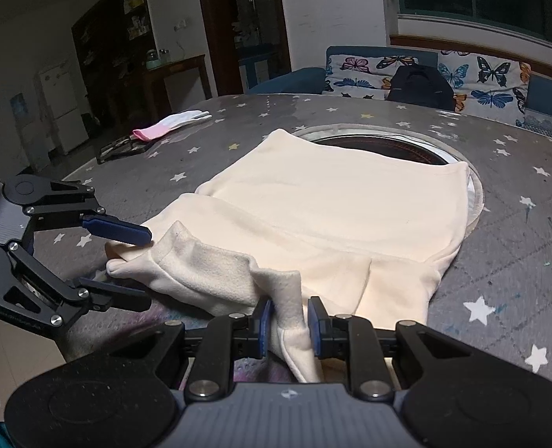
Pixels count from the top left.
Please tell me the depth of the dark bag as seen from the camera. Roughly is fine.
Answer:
131 cm
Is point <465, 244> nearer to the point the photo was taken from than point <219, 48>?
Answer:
yes
